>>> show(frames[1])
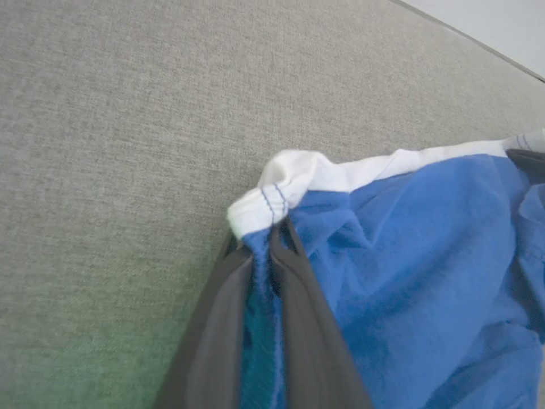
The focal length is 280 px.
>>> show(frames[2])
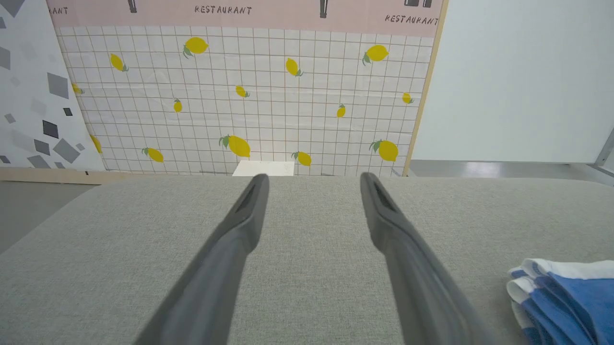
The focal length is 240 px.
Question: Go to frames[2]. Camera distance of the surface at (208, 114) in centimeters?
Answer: 86.0 centimetres

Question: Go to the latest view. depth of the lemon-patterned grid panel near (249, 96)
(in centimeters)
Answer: 82.9 centimetres

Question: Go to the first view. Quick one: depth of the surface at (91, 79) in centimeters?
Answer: 11.5 centimetres

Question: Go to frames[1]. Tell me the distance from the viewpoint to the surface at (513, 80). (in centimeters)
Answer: 30.5 centimetres

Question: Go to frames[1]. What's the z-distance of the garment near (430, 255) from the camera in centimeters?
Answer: 14.2 centimetres

